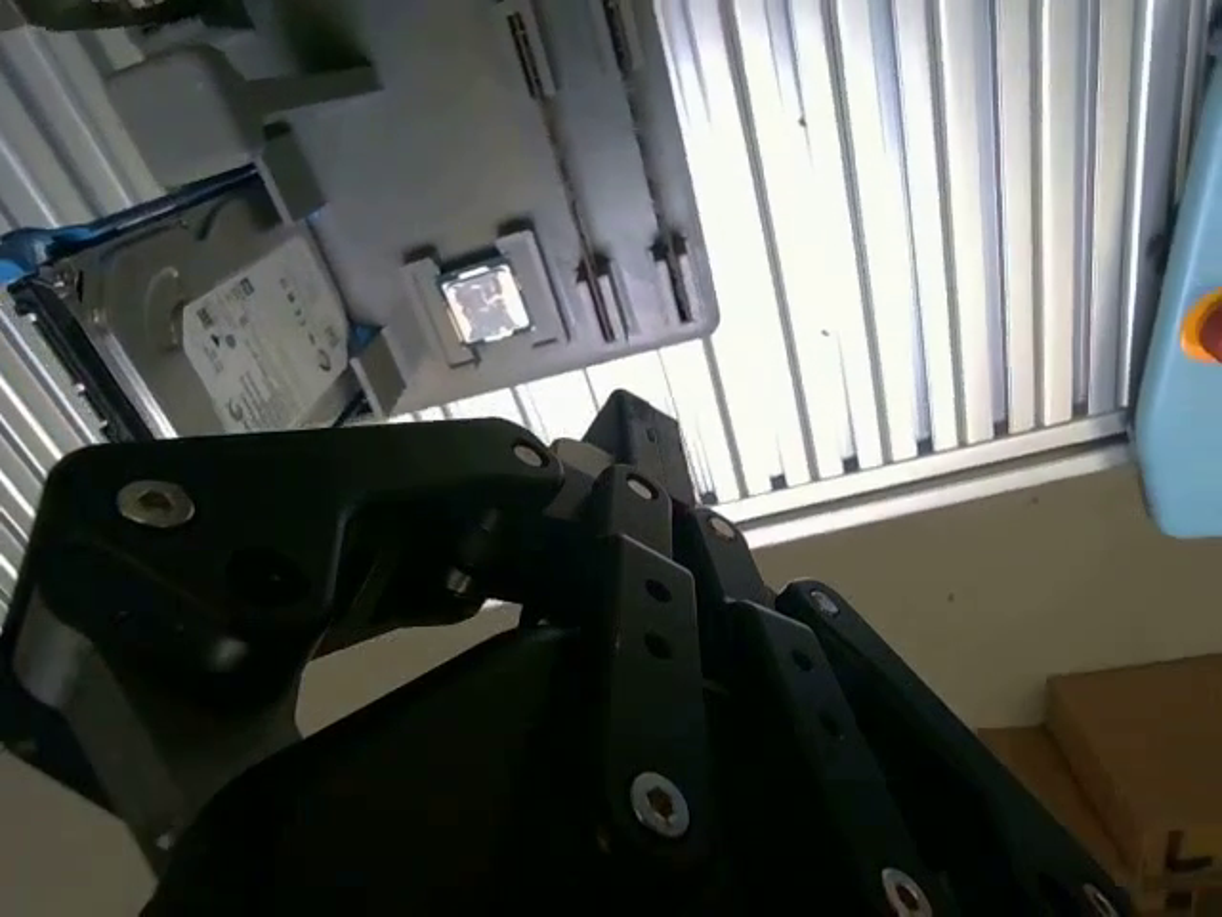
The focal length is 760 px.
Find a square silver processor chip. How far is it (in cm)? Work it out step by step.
Pixel: (485, 300)
Opposite edges: (473, 268), (497, 340)
Apparent span = √((497 − 473)² + (340 − 268)²) = 76 px
True span ≈ 3.5 cm
Distance from the camera = focal length × true span / apparent span = 760 × 3.5 / 76 = 35.0 cm
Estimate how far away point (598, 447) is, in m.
0.150
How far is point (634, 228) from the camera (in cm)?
33.8
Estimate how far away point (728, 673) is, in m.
0.095
